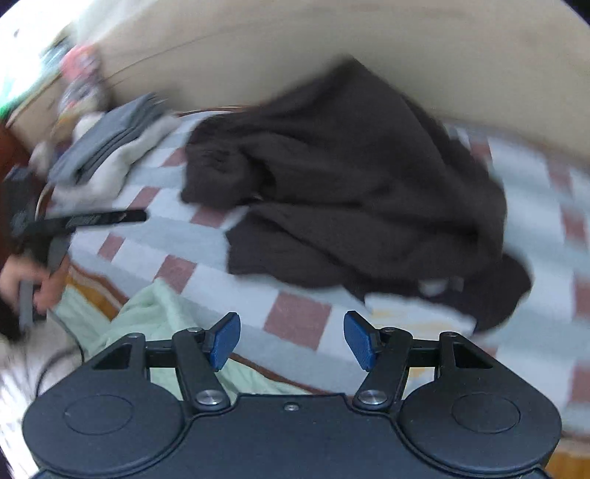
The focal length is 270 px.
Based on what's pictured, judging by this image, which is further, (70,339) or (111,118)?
(111,118)

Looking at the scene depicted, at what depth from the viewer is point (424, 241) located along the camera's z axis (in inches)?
11.62

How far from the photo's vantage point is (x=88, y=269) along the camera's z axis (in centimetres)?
43.6

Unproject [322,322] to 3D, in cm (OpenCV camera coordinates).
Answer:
(3.6, 7.4, 29.3)

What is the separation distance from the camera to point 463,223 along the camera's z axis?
0.931 feet

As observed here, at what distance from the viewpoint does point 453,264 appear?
0.270 meters

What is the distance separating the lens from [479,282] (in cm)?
25.7

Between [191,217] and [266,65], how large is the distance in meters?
0.383

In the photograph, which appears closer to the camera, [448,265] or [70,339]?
[448,265]

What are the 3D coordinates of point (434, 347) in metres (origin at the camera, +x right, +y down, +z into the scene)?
(0.050, 0.032, 0.082)

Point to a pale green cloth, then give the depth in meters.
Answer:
(148, 324), 0.325 meters

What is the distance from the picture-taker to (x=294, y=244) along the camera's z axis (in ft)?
1.120

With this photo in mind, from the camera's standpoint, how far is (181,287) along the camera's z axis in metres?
0.359

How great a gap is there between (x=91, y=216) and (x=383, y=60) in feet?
1.743

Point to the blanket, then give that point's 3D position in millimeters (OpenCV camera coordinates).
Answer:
(363,184), at (97, -93, 345)

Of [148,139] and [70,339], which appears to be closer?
[70,339]

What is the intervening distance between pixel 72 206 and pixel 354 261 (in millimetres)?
656

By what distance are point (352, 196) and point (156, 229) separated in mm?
329

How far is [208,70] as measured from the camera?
0.557 m
